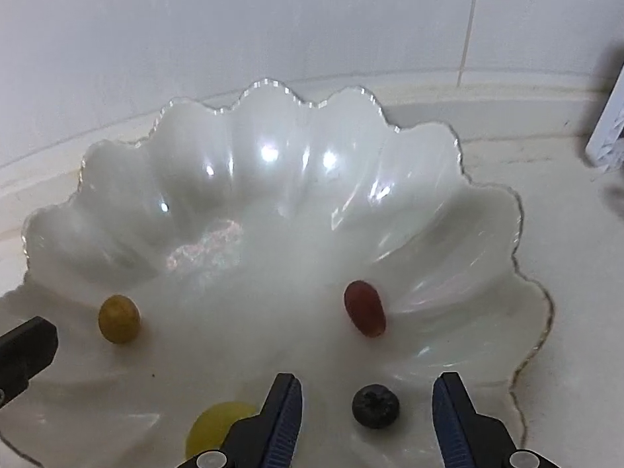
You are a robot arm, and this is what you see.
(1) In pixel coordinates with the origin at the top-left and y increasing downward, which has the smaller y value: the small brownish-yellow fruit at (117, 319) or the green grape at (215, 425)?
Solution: the small brownish-yellow fruit
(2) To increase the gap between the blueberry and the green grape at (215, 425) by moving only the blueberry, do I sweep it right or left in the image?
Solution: right
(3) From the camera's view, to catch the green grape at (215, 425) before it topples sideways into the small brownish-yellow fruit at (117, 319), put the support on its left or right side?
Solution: left
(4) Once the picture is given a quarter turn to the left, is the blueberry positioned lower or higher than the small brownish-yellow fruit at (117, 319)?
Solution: higher
